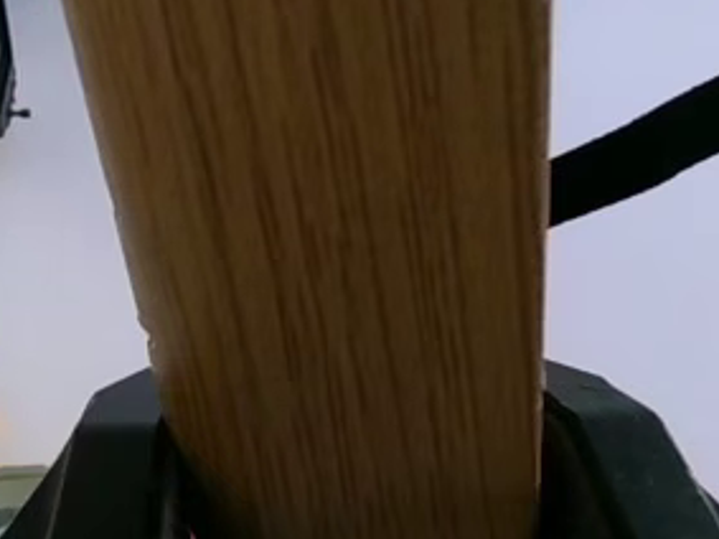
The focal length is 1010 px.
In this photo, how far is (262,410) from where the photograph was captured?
2.78 inches

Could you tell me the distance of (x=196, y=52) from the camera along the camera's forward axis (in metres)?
0.06

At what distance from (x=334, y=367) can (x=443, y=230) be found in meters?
0.01

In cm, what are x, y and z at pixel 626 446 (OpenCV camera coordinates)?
(1.9, 1.3, 7.5)

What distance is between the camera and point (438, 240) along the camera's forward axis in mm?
65

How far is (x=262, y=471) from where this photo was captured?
0.240ft

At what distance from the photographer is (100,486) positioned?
70 millimetres

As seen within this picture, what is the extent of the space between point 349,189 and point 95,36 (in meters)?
0.02

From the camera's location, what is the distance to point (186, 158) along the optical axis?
0.06 meters

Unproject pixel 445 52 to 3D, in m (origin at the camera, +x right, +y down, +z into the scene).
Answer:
(0.005, -0.013, 0.061)

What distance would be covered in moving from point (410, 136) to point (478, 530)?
0.03 metres

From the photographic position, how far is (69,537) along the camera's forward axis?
0.07m

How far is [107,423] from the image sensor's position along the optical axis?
77 mm

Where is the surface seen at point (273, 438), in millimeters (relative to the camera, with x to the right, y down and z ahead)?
(-6, 12, 72)

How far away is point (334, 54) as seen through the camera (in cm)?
6.0

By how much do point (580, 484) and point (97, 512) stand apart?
3.4cm
